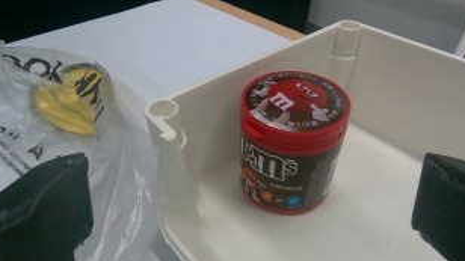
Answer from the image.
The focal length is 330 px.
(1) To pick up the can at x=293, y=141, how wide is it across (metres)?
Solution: 0.058 metres
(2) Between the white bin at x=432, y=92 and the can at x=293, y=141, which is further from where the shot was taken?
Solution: the white bin
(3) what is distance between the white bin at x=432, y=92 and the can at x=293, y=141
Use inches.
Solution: 5.1 inches
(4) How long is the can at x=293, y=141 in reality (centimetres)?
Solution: 9.2 centimetres
